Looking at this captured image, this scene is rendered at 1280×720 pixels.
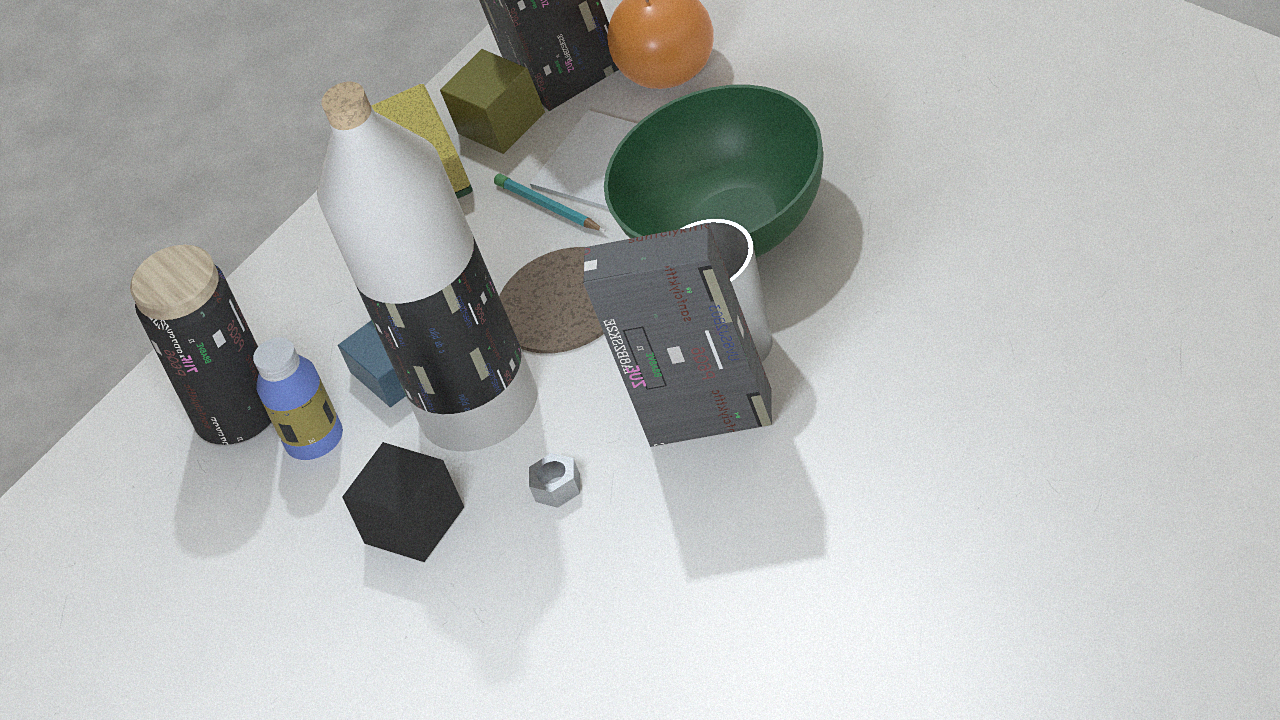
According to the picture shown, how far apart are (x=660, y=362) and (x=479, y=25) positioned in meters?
1.560

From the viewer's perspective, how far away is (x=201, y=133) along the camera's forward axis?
16.293 ft

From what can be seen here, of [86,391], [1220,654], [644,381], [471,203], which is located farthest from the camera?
[86,391]

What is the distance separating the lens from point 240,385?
358.4 cm

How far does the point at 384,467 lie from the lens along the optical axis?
137.50 inches

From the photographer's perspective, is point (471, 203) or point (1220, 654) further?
point (471, 203)

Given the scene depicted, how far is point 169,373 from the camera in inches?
140.98

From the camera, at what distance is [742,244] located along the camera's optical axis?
350.4 cm

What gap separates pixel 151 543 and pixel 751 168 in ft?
1.678

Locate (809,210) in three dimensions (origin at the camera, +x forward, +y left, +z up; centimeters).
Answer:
(362.7, -12.2, 10.7)

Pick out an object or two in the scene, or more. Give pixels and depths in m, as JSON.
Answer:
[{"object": "bottle", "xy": [421, 277], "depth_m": 3.433}, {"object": "pencil", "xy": [546, 202], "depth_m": 3.696}]

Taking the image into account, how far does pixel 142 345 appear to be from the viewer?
188.26 inches

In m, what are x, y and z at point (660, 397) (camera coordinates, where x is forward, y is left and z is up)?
(3.473, -0.014, -0.026)

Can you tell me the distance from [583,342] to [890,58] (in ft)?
1.079

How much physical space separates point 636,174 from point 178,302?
0.357 meters

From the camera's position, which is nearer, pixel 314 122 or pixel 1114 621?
pixel 1114 621

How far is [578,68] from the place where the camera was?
12.349ft

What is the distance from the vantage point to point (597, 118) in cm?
374.9
